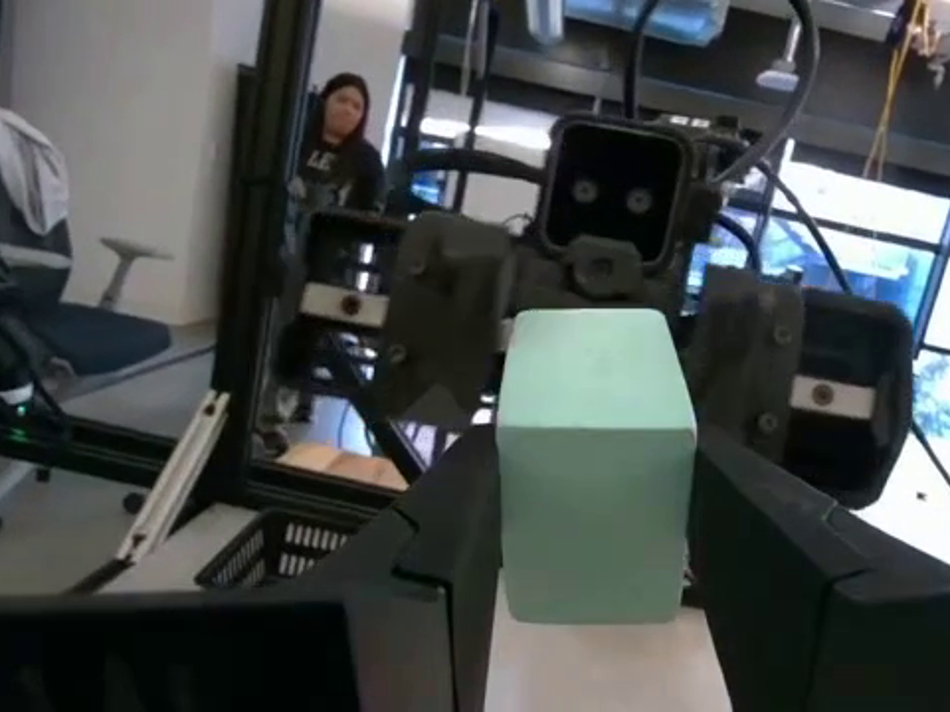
From end to end, how long is the teal block at (594, 414)? (in m) About 0.053 m
Please compare the teal block at (594, 414) and the black basket at (285, 540) and say which is nearer to the camera. The teal block
Judging by the image, how wide do you think the teal block at (594, 414) is? (in m) About 0.027 m
Taking depth into account, what's the distance between the black basket at (285, 540) and the teal block at (594, 414)? (in m) About 0.475 m
